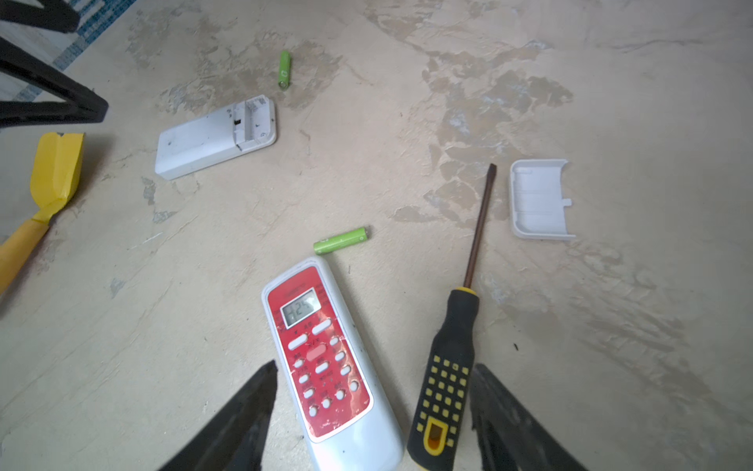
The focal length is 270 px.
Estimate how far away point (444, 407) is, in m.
0.144
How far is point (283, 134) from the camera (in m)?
0.267
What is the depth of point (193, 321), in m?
0.220
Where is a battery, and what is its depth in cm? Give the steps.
Pixel: (341, 241)
Edge pixels: (314, 250), (369, 232)
Apparent size = √((369 - 314)² + (250 - 232)²) = 58 px
Actual size ≈ 4.6 cm
Depth = focal length · actual size / apparent size = 270 · 4.6 / 58 = 21.4 cm
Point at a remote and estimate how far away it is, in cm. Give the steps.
Pixel: (325, 354)
Edge pixels: (289, 386), (367, 357)
Apparent size = √((367 - 289)² + (386 - 357)²) = 83 px
Actual size ≈ 5.5 cm
Depth = focal length · actual size / apparent size = 270 · 5.5 / 83 = 17.9 cm
